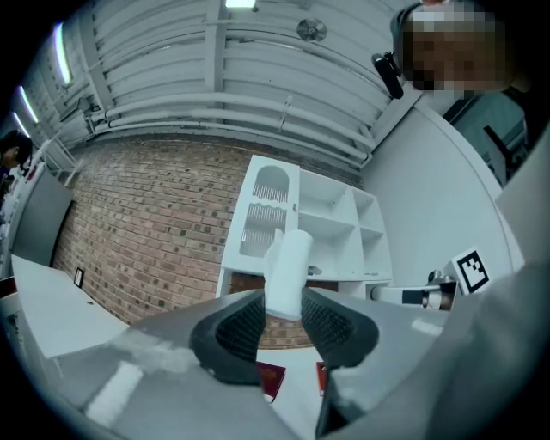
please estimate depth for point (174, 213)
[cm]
Close to 78.5 cm.
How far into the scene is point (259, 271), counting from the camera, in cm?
48.0 cm.
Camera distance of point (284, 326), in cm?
Somewhere near 66.5 cm.
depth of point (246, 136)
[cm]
Its depth is about 129.7 cm.
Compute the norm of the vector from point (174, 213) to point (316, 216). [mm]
Straight line: 951 mm.
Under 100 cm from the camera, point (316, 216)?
Yes
